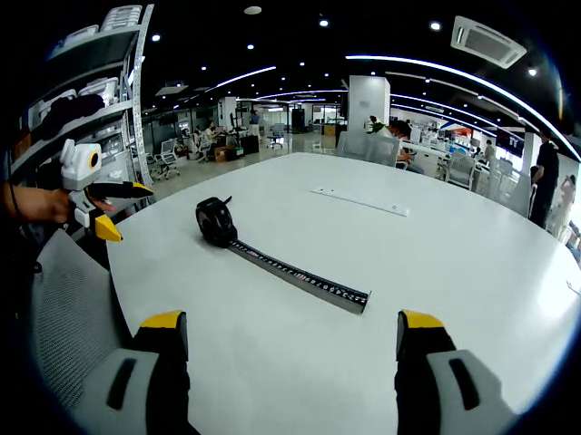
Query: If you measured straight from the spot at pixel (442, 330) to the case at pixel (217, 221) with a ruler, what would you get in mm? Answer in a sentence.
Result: The straight-line distance between the spot at pixel (442, 330) and the case at pixel (217, 221) is 344mm.
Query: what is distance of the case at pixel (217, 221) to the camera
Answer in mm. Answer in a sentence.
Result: In camera coordinates, the case at pixel (217, 221) has a depth of 327mm.
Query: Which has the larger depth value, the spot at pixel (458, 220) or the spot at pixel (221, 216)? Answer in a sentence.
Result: Of the pair the spot at pixel (458, 220) and the spot at pixel (221, 216), the one farther out is the spot at pixel (458, 220).
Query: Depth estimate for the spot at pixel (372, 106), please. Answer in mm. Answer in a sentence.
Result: The spot at pixel (372, 106) appears at a camera distance of 4708mm.
